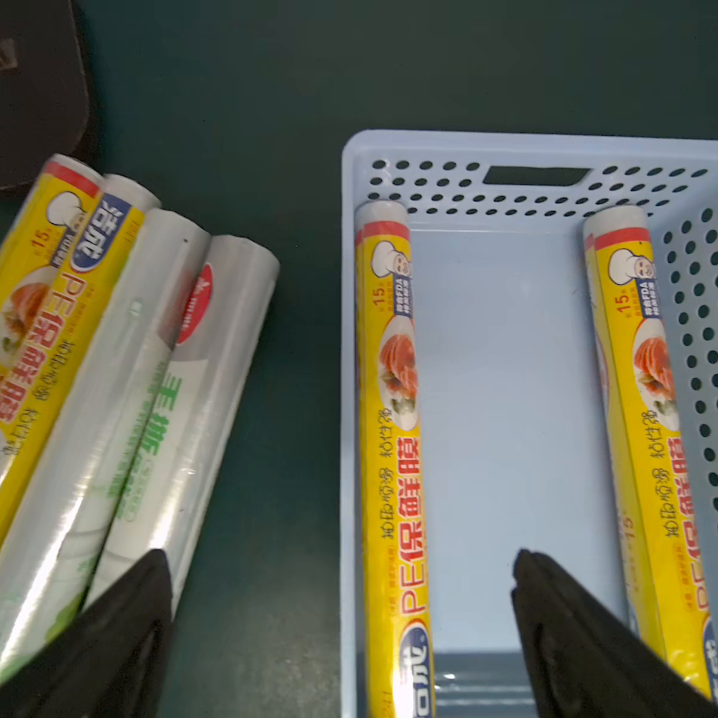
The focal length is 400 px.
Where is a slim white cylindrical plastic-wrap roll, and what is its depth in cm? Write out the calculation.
Location: (172, 477)
Endpoints: (150, 416), (225, 441)
Span in the image = sqrt((225 - 150)^2 + (441 - 416)^2) = 79 px
Actual span: about 4.5 cm
Distance = focal length * actual span / span in the image = 400 * 4.5 / 79 = 22.8 cm
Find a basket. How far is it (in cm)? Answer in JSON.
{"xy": [499, 195], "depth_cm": 27.9}
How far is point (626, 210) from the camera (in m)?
0.281
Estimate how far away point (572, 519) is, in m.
0.271
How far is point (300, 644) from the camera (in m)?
0.252
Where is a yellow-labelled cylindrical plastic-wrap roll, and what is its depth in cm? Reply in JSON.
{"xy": [671, 621], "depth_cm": 22.6}
